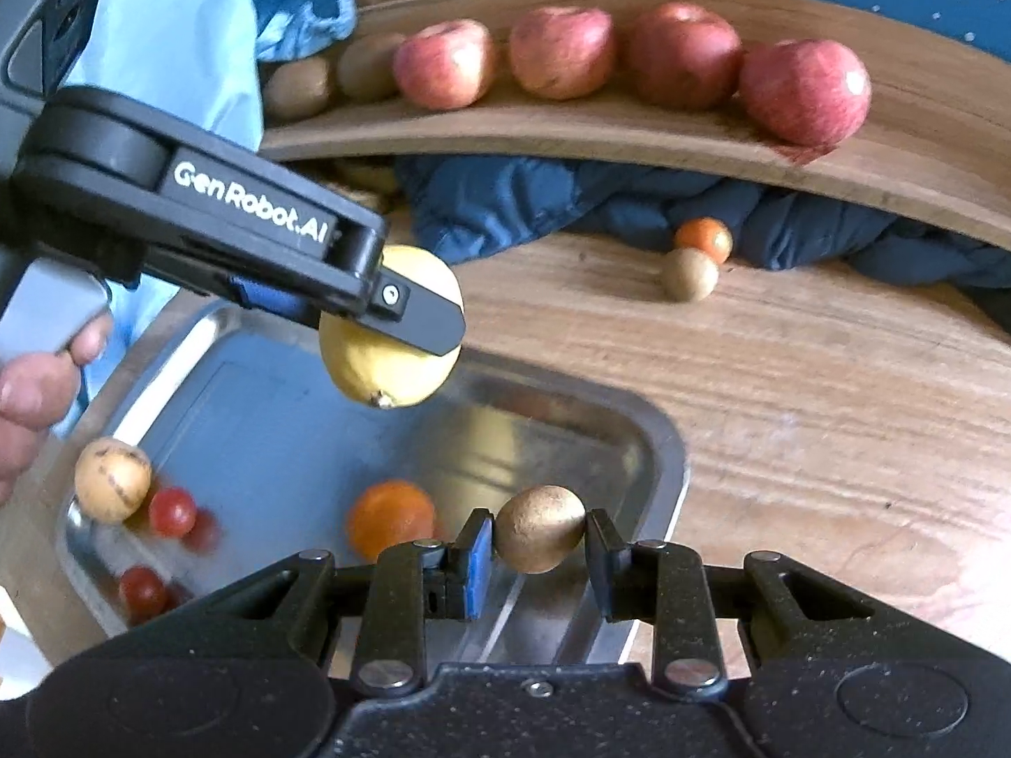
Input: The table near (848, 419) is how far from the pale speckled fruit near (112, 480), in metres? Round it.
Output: 0.35 metres.
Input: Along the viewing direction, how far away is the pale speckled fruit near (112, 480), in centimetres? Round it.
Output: 19 centimetres.
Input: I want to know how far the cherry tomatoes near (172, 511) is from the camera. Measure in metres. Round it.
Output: 0.20 metres.
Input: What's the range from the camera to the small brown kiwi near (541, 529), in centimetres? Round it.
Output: 14 centimetres.
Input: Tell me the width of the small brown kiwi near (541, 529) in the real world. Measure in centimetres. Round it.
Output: 3 centimetres.
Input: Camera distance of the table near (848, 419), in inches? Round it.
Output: 8 inches.
